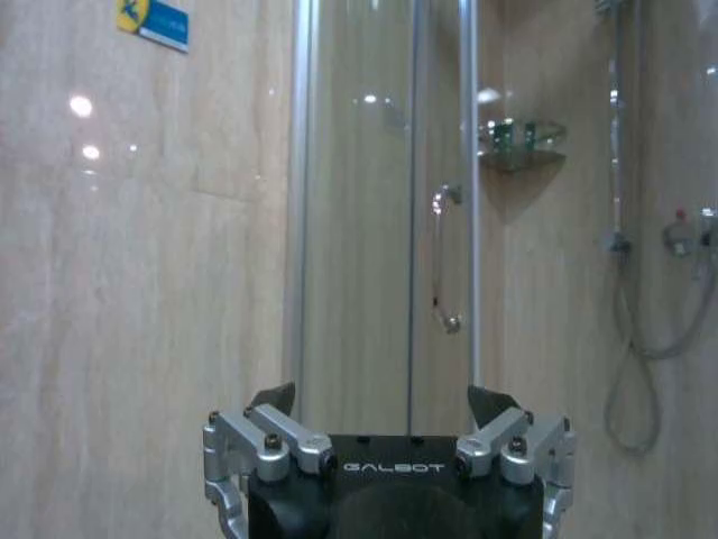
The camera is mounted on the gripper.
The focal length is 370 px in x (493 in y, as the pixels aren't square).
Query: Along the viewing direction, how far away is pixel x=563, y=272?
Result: 115.8 centimeters.
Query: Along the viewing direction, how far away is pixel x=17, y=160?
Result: 58.1 centimeters.
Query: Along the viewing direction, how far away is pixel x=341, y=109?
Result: 83.3 centimeters.
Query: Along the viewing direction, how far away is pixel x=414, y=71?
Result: 56.5 centimeters.
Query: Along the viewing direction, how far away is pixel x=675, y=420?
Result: 92.1 centimeters.
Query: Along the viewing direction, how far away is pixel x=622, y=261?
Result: 101.8 centimeters.
